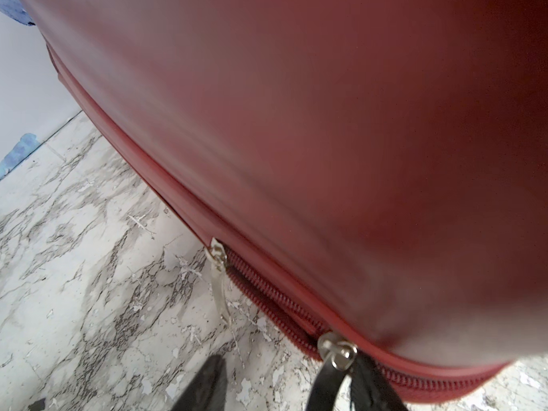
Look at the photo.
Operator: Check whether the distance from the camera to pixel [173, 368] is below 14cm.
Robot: No
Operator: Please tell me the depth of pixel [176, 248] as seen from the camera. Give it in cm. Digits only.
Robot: 27.2
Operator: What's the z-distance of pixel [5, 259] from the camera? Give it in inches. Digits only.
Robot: 12.1
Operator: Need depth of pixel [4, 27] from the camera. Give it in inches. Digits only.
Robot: 14.4
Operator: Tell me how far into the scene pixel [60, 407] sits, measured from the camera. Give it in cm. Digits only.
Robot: 22.3
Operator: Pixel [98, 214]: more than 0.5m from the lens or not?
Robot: No
